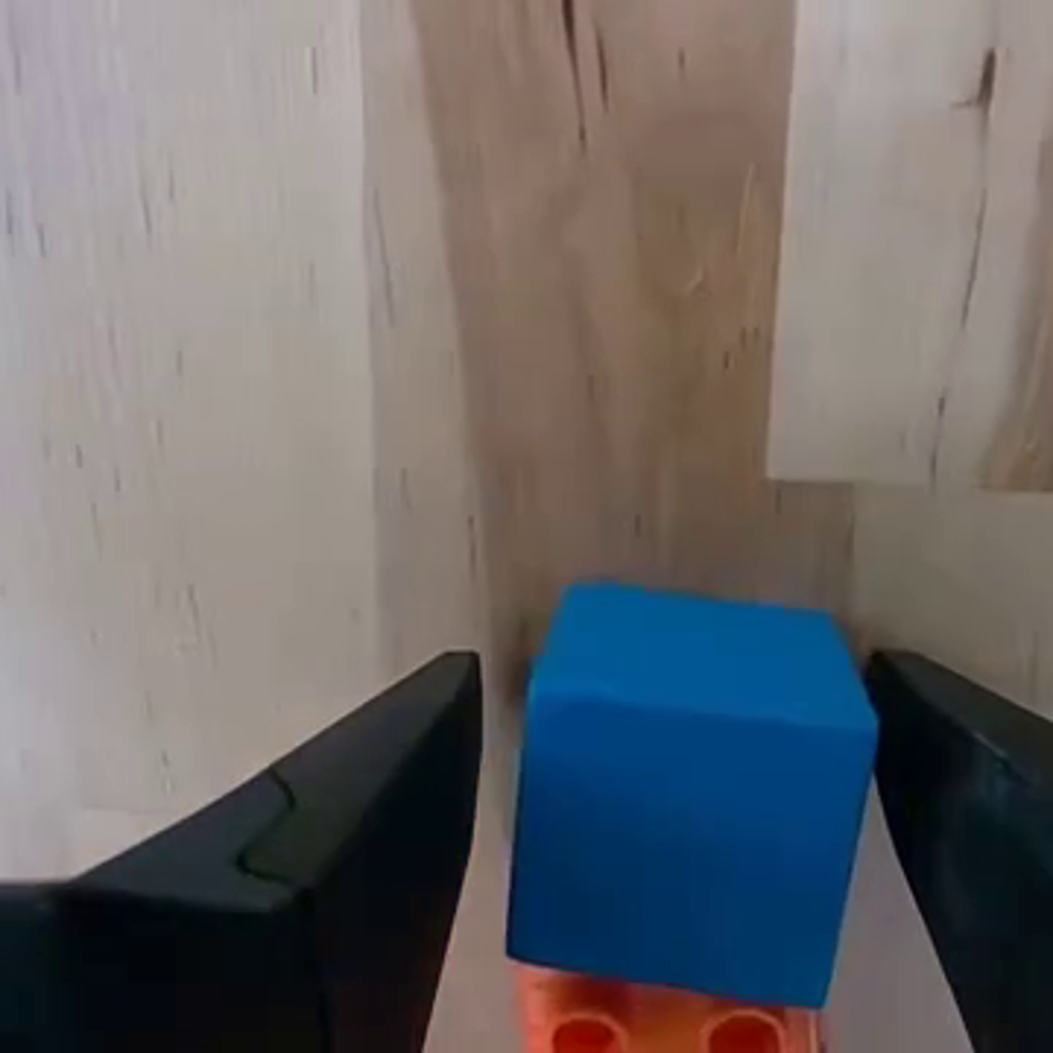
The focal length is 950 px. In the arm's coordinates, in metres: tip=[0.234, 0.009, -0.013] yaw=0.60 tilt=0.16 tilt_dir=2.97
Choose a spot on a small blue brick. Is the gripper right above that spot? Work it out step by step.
Small blue brick: pixel (697, 759)
Spot straight below the gripper: (690, 699)
Offset right in the picture ≈ 0.001 m
Offset up in the picture ≈ 0.005 m (measured in the arm's xy plane; from this camera angle, the point appears below the landing spot)
Picture right, in the arm's axes = (cos(yaw), sin(yaw)) = (cos(0.60), sin(0.60)) = (0.825, 0.565)
Picture up, in the arm's axes = (-sin(yaw), cos(yaw)) = (-0.565, 0.825)
Move = offset right * picture right + offset up * picture up = 0.001 * (0.825, 0.565) + 0.005 * (-0.565, 0.825) = (-0.002, 0.005) m
Target = tip + move = (0.234, 0.009) + (-0.002, 0.005) = (0.232, 0.014) m
Length of the move = sqrt((-0.002)^2 + 0.005^2) = 0.005 m
Lined up (within 0.02 m)? 0.005 < 0.02, so yes
